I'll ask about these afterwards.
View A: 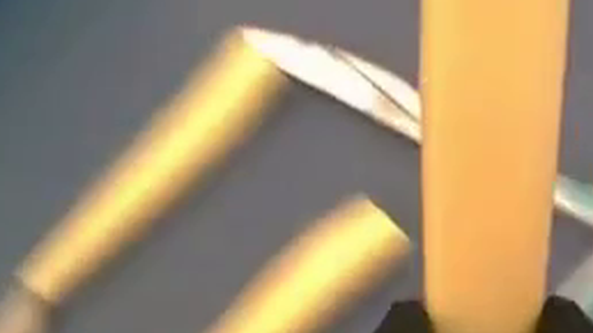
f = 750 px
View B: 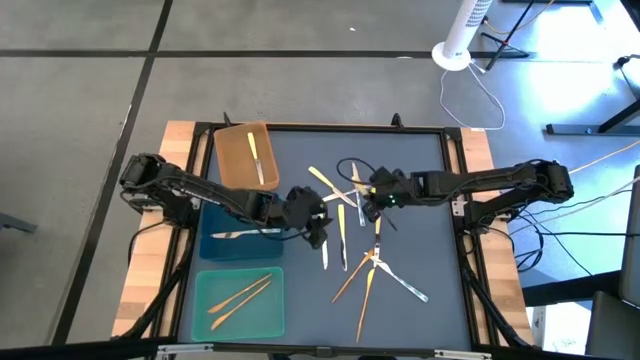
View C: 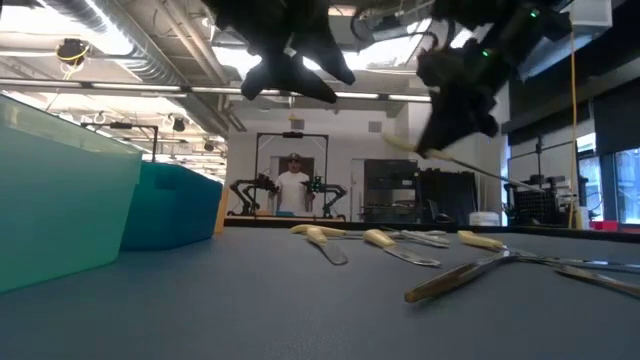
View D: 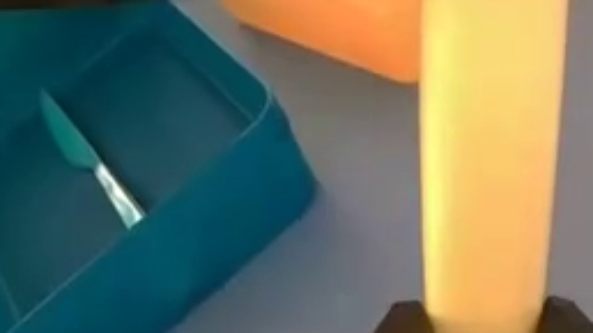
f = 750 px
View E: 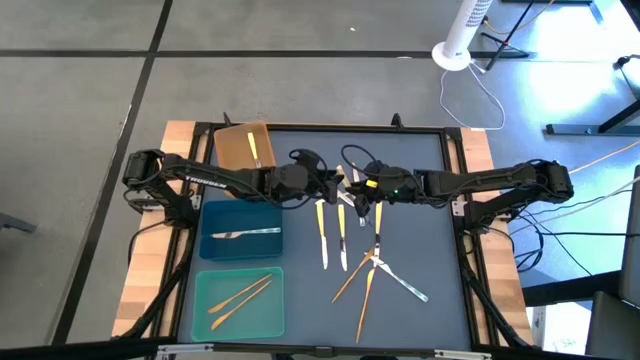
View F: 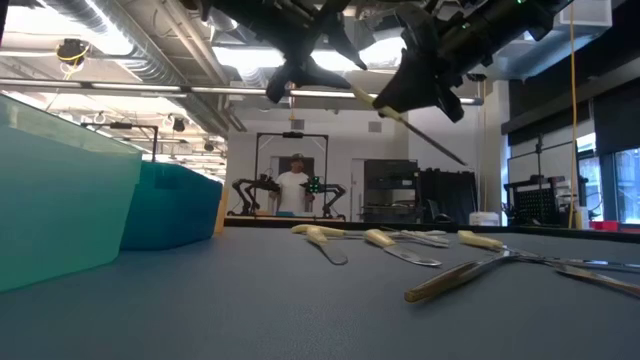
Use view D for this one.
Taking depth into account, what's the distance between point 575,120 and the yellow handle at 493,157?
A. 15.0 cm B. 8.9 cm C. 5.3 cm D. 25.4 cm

D. 25.4 cm

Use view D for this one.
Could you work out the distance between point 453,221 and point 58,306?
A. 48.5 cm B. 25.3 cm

B. 25.3 cm

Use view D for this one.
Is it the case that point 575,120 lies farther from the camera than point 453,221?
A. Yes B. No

A. Yes

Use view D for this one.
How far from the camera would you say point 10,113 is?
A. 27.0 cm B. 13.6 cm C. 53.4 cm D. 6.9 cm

C. 53.4 cm

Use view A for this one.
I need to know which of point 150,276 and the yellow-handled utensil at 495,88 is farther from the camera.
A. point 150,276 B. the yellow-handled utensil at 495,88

A. point 150,276

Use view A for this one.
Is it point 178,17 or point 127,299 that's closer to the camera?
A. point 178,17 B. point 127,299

B. point 127,299

